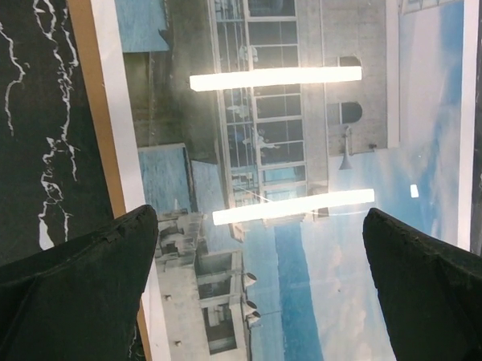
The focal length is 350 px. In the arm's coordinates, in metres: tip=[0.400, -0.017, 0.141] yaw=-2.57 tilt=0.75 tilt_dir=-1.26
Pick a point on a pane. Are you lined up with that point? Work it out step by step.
Pane: pixel (274, 4)
Going straight down, the gripper lands at: (223, 171)
Error right in the image ≈ 0.037 m
Error up in the image ≈ 0.121 m
Image right, in the arm's axes = (cos(yaw), sin(yaw)) = (cos(-2.57), sin(-2.57)) = (-0.841, -0.541)
Image up, in the arm's axes = (-sin(yaw), cos(yaw)) = (0.541, -0.841)
Move = error right × image right + error up × image up = 0.037 × (-0.841, -0.541) + 0.121 × (0.541, -0.841) = (0.034, -0.122) m
Target = tip + move = (0.400, -0.017) + (0.034, -0.122) = (0.434, -0.139) m
Distance to move = √(0.034² + (-0.122)²) = 0.127 m
Lined up (within 0.02 m)? 0.127 ≥ 0.02, so no
